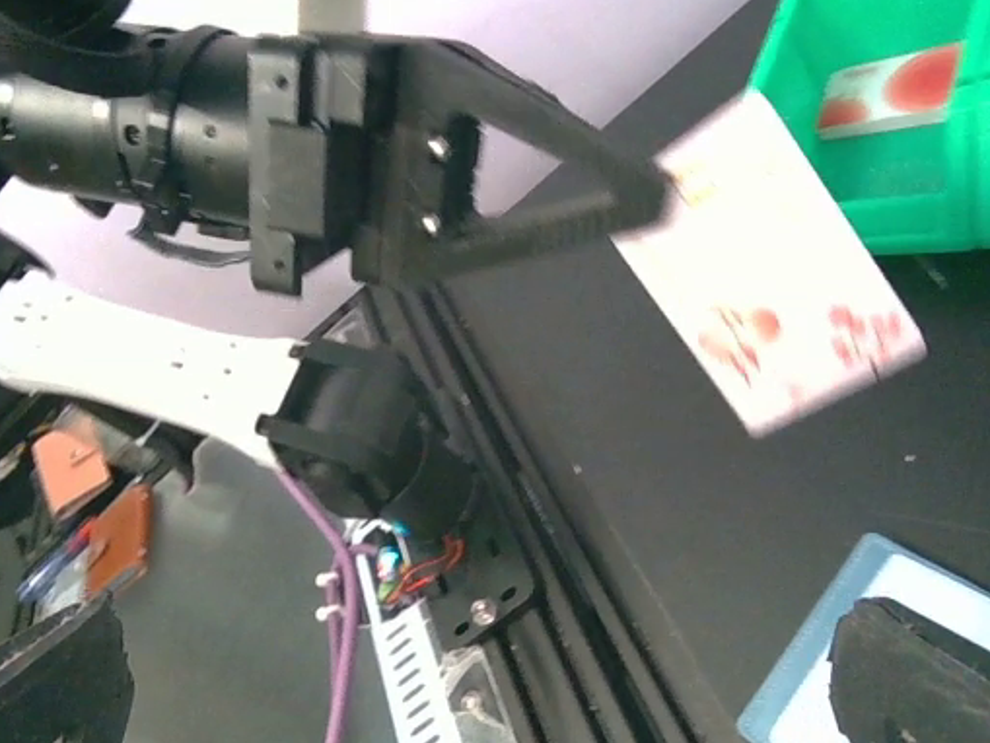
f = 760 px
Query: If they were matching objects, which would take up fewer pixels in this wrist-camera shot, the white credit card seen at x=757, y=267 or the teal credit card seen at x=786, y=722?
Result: The teal credit card
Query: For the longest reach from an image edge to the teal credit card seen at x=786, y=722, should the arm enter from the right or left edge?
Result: Left
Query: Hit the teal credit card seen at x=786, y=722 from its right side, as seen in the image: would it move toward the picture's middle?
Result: Yes
